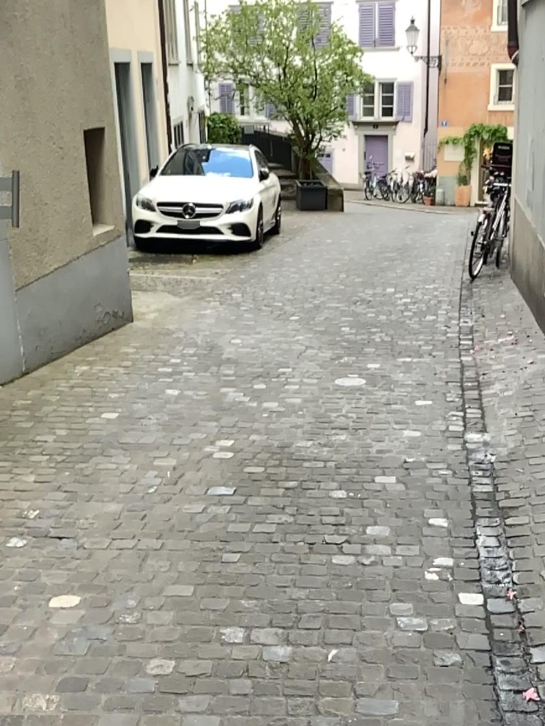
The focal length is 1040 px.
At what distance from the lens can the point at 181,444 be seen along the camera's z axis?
16.3 feet

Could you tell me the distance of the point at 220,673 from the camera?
116 inches

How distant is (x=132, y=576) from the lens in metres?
3.60

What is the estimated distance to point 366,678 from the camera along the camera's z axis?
2911 mm

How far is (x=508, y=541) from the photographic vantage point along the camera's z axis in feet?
12.5

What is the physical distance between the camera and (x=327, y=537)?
3900 millimetres

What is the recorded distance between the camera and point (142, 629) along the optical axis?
3.23 metres

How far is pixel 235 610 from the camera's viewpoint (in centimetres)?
335
